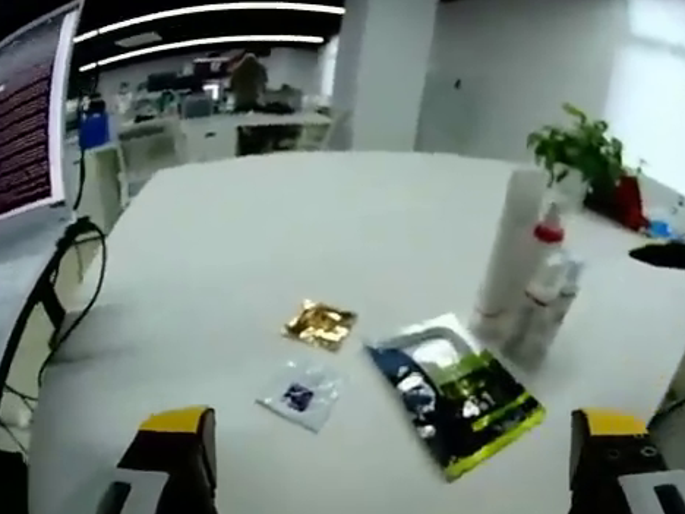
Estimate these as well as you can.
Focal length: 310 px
Quick one: depth of the dark green packet at column 454, row 396 in cm? Answer: 24.1 cm
what is distance of the gold sachet at column 319, row 322 to the camera
Answer in cm. Answer: 33.2 cm
Depth ordering question: the potted plant at column 586, row 150 in front of the tube at column 513, row 249 relative to the camera? Return a boolean. Answer: false
What distance separates the spot at pixel column 341, row 457 from the camera in cm? Answer: 19.8 cm
Compare the depth of the spot at pixel column 567, row 182 and the spot at pixel column 460, row 37. Which is farther? Answer: the spot at pixel column 460, row 37
Please report the distance between the lens and the spot at pixel column 290, row 284. Answer in cm. Answer: 39.1 cm
how far apart the dark green packet at column 454, row 396 and the potted plant at column 586, row 150
Answer in cm. Answer: 96.0 cm
Q: distance between the tube at column 513, row 249 and the gold sachet at column 319, row 322 in cm? Answer: 21.2 cm
